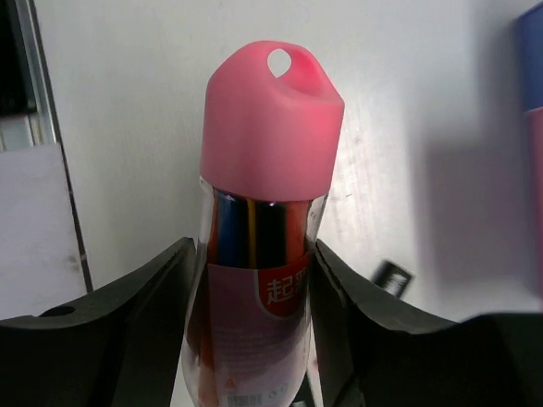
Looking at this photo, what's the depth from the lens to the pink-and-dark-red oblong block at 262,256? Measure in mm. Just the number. 108
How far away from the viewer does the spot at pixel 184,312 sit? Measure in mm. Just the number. 120
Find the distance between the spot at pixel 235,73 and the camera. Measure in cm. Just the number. 9.7
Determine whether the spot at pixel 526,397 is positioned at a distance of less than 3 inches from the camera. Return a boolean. true
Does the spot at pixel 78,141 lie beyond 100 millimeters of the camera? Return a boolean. true
